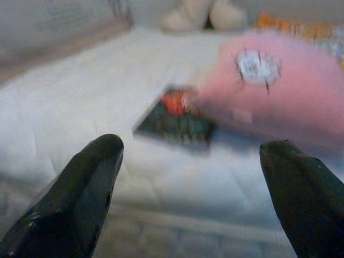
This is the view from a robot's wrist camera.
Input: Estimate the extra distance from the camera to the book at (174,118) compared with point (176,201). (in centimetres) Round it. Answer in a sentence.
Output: Compared with point (176,201), the book at (174,118) is farther from the lens by 9 centimetres.
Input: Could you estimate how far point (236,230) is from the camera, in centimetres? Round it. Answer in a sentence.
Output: The distance from the camera to point (236,230) is 34 centimetres.
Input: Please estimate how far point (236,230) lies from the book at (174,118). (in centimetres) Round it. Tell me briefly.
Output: Straight-line distance, point (236,230) to the book at (174,118): 22 centimetres.
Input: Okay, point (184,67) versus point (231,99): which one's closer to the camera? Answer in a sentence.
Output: When point (184,67) and point (231,99) are compared by distance to the camera, the closer is point (231,99).
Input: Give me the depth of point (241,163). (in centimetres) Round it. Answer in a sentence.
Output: Judging by eye, point (241,163) is 34 centimetres from the camera.
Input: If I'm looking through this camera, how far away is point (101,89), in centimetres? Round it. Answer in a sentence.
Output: The image puts point (101,89) at a depth of 56 centimetres.
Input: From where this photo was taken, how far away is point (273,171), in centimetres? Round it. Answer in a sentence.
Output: The range from the camera to point (273,171) is 9 centimetres.
